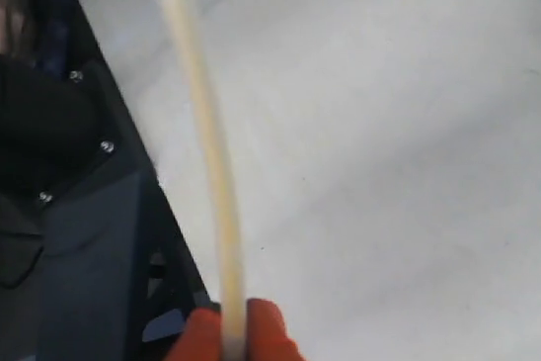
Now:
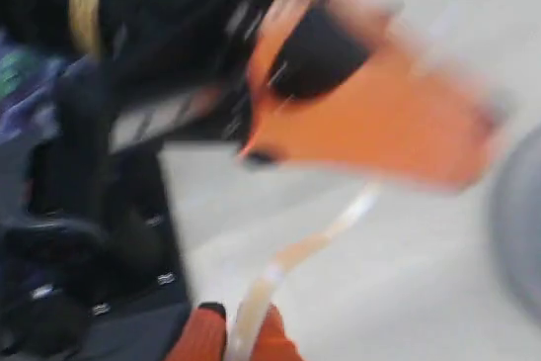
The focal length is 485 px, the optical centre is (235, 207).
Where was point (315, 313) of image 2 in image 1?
[299, 151]
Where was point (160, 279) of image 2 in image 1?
[104, 146]
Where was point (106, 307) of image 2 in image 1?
[48, 195]
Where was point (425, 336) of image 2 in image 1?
[450, 152]
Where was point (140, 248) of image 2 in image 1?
[55, 117]
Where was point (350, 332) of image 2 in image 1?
[347, 167]
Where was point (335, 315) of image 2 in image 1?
[325, 149]
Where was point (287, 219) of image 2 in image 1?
[248, 28]
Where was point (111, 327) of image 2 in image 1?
[63, 218]
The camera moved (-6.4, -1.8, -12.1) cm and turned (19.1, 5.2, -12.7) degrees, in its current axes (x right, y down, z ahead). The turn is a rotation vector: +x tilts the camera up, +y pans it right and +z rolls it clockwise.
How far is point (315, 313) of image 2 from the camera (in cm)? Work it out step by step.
Same point in image 1: (299, 151)
Lens distortion: small
Without the rotation = (299, 151) rotated by (-19.1, -5.2, 12.7) degrees = (248, 324)
Shift in x = 248 − 315 = -67 px
Pixels from centre = 248 − 235 = 13 px
Depth = (focal length × move right − pixels from centre × move ahead) / shift = (485 × (-6.4) − 13 × (-12.1)) / (-67) = (-3104 − (-157.3)) / (-67) = -2946.7 / (-67) = 44.0 cm
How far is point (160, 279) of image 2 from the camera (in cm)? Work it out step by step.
Same point in image 1: (104, 146)
Lens distortion: small
Without the rotation = (104, 146) rotated by (-19.1, -5.2, 12.7) degrees = (54, 275)
Shift in x = 54 − 160 = -106 px
Pixels from centre = 54 − 235 = -181 px
Depth = (focal length × move right − pixels from centre × move ahead) / shift = (485 × (-6.4) − (-181) × (-12.1)) / (-106) = (-3104 − 2190.1) / (-106) = -5294.1 / (-106) = 49.9 cm
